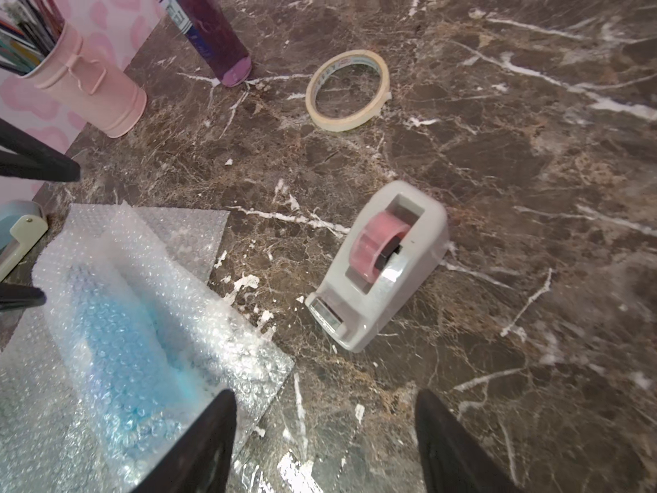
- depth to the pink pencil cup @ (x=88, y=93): 37 centimeters
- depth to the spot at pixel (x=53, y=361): 33 centimeters
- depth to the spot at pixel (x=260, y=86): 36 centimeters
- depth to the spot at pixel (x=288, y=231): 27 centimeters
